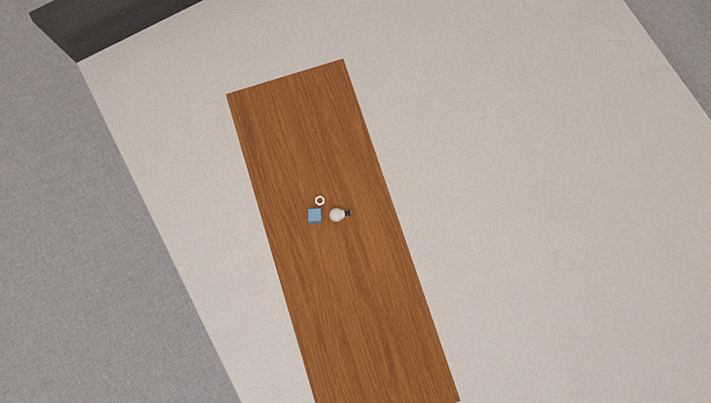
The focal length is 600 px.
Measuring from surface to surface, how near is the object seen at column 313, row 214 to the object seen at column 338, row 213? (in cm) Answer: 1.4 cm
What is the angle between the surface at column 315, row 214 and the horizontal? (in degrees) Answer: 1 degree
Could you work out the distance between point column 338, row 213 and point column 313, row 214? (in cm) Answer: 4.3 cm
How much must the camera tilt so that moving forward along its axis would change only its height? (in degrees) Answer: 13 degrees
